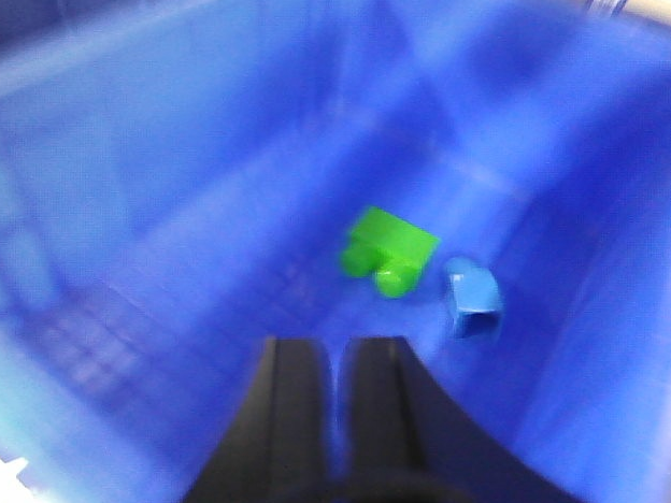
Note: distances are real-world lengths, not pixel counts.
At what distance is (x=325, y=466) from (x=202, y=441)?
27.0cm

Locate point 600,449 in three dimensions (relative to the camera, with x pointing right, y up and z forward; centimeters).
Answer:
(10.4, -7.8, 21.6)

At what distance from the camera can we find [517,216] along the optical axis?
1.597ft

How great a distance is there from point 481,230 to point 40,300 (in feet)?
1.12

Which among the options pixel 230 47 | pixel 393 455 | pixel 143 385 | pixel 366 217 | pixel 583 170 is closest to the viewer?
pixel 393 455

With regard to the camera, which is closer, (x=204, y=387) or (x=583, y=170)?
(x=204, y=387)

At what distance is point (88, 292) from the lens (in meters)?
0.37

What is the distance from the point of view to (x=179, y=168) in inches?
15.72

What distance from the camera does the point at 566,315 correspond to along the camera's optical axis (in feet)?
1.35

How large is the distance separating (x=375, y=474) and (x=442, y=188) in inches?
17.37

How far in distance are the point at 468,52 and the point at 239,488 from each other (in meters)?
0.45

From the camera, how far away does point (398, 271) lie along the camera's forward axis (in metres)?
0.40

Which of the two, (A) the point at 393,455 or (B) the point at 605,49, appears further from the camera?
(B) the point at 605,49

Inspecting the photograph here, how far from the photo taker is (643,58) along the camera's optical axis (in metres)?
0.40

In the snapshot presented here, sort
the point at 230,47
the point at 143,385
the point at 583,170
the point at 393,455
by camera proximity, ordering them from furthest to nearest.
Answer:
the point at 583,170
the point at 230,47
the point at 143,385
the point at 393,455

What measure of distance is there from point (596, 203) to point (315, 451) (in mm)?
455

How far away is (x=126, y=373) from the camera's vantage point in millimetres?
345

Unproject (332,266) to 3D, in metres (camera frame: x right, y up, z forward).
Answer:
(-0.002, -0.011, 0.417)

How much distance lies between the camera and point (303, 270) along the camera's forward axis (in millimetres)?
412

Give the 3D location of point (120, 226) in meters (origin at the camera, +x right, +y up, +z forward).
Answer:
(-0.151, 0.018, 0.378)

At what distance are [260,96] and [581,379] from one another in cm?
31.4

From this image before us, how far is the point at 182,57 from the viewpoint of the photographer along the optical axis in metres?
0.35

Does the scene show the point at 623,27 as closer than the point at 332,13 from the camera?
Yes
